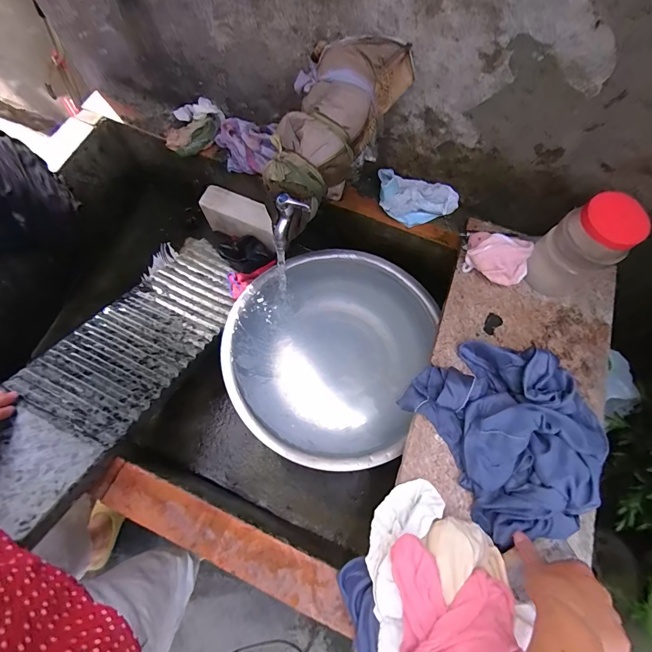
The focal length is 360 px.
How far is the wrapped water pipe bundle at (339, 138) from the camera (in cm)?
54.3
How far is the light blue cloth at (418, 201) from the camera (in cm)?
70.5
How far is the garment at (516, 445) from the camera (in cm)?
53.6
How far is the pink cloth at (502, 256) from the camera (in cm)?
63.3
